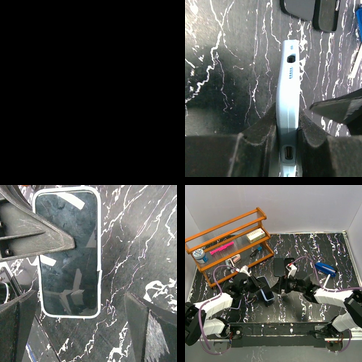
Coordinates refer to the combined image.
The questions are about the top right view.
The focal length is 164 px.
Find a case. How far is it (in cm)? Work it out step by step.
Pixel: (288, 82)
Endpoints: (276, 107), (298, 108)
Size in the image = sqrt((298 - 276)^2 + (108 - 107)^2) = 22 px
True size ≈ 1.2 cm
Depth = focal length * true size / size in the image = 164 * 1.2 / 22 = 8.9 cm
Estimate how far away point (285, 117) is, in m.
0.09
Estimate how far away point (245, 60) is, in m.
0.19
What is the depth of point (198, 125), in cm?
15.9
